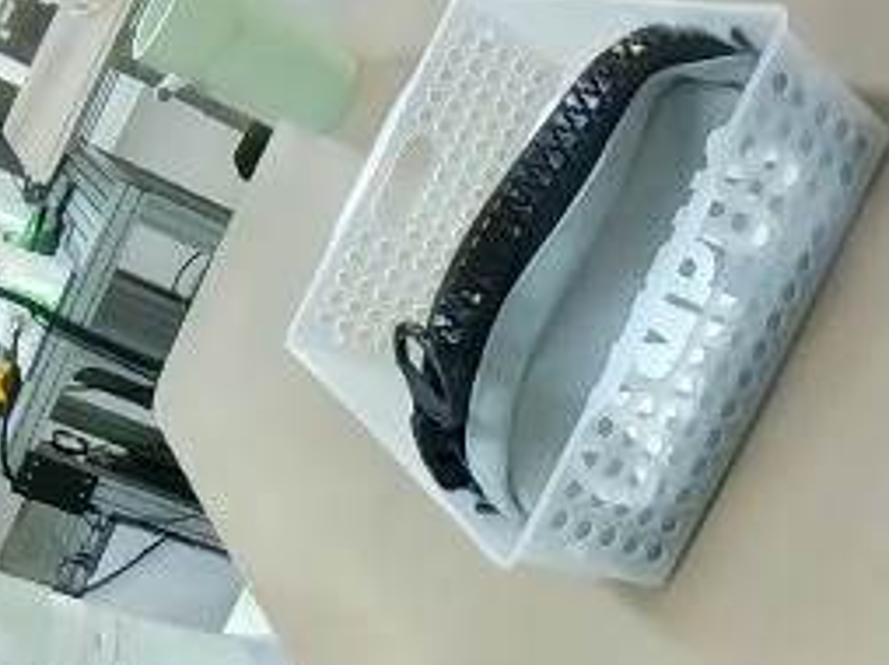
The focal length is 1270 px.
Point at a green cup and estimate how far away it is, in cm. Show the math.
Position in the image: (211, 36)
Edges: (221, 102), (275, 7)
Size in pixels = sqrt((275 - 221)^2 + (102 - 7)^2) = 109 px
Physical size: about 8.1 cm
Distance from the camera = focal length * physical size / size in pixels = 1270 * 8.1 / 109 = 94.4 cm
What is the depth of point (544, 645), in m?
0.512
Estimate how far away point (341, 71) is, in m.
0.958
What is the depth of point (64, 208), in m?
2.460
